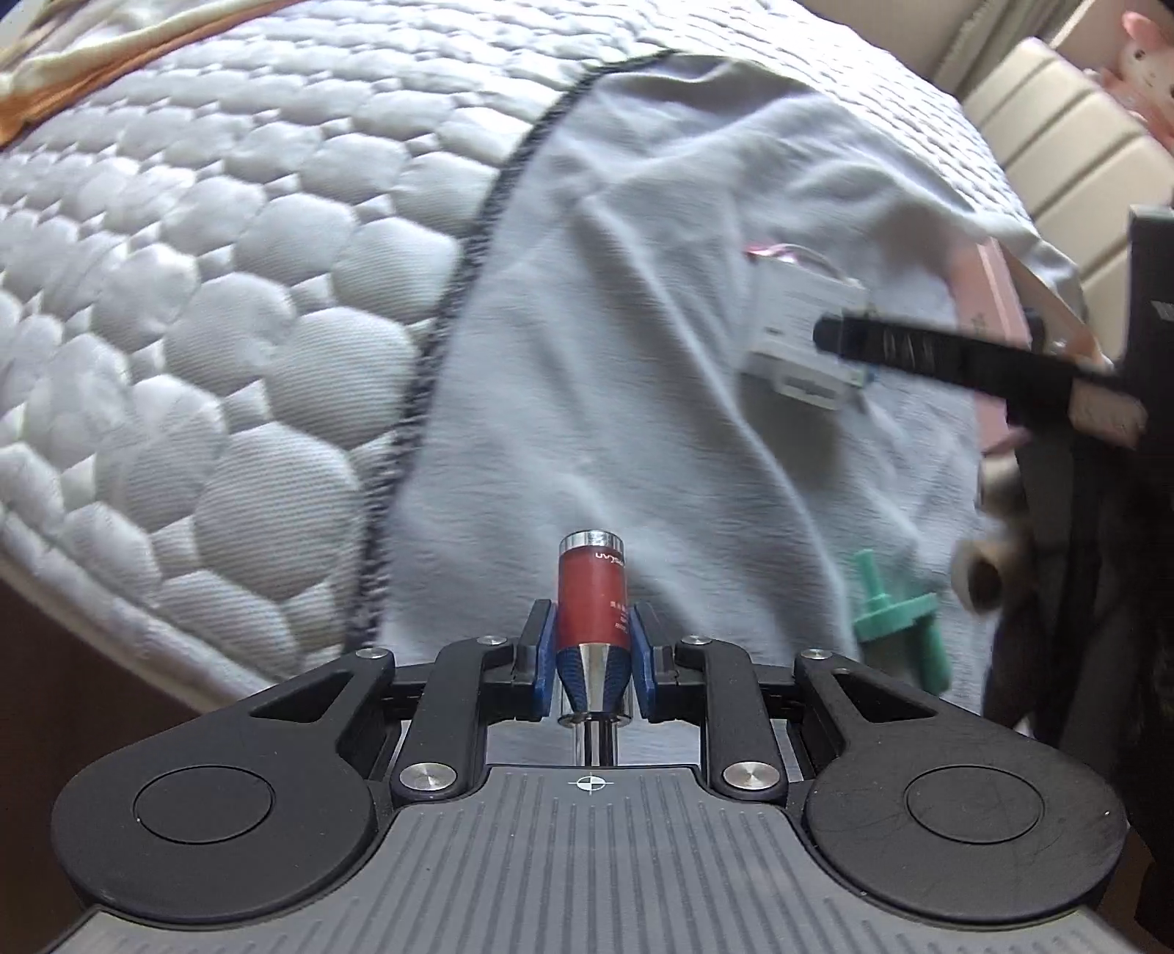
Question: Estimate the red tube's real width, not how big it looks in the image. Answer in a sentence.
Answer: For the red tube, the width is 1.7 centimetres.

Question: what is distance of the grey cloth to the camera
Answer in a sentence.
Answer: The grey cloth appears at a camera distance of 25.3 centimetres.

Question: What is the depth value of the red tube? Answer in a sentence.
Answer: The distance between the camera and the red tube comes out to 13.7 centimetres.

